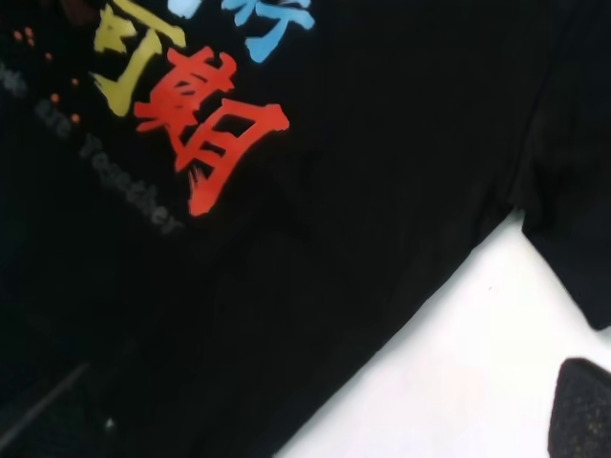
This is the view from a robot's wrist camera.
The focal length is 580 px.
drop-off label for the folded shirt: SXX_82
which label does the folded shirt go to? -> The folded shirt goes to SXX_82.
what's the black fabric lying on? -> The black fabric is lying on a white surface.
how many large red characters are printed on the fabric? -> There is one large red character.
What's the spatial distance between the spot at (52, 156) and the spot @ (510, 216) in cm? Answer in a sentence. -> From the spot at (52, 156) to the spot @ (510, 216) it is 23.0 cm.
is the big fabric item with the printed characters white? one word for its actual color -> Black
